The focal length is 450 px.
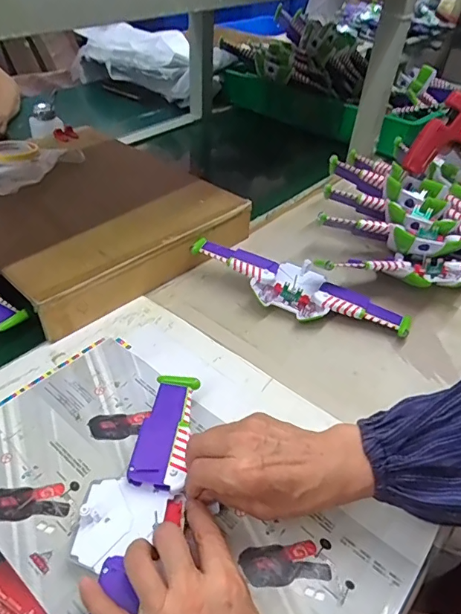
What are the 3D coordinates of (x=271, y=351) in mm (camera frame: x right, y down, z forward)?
(48, 54, 532)

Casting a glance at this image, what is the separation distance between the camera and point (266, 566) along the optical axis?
35.1 cm

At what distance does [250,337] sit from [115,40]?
1038mm

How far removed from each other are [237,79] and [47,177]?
641 millimetres

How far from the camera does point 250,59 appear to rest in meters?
1.080

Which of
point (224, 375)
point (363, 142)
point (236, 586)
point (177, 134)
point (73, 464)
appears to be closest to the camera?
point (236, 586)

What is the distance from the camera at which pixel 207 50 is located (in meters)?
1.037

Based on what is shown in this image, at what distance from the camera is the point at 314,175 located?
1.152m

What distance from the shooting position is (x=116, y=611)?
283 mm

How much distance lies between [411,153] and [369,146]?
28.2cm

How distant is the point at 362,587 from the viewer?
34.5cm

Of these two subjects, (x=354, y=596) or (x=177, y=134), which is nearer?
(x=354, y=596)

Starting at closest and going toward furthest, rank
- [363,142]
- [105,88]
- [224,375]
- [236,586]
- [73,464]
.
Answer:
[236,586], [73,464], [224,375], [363,142], [105,88]

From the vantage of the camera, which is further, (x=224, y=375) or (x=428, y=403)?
(x=224, y=375)

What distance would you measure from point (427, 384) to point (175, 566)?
1.144ft

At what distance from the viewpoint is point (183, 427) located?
16.10 inches

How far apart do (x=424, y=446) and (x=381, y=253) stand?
0.426 meters

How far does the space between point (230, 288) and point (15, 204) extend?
0.324m

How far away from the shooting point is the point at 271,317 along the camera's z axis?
0.569m

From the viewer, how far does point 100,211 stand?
65.2 centimetres

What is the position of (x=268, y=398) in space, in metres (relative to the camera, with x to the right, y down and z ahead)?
(0.040, 0.098, 0.478)

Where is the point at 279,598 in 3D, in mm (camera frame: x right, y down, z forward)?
(37, 220, 333)

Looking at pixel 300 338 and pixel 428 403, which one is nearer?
pixel 428 403
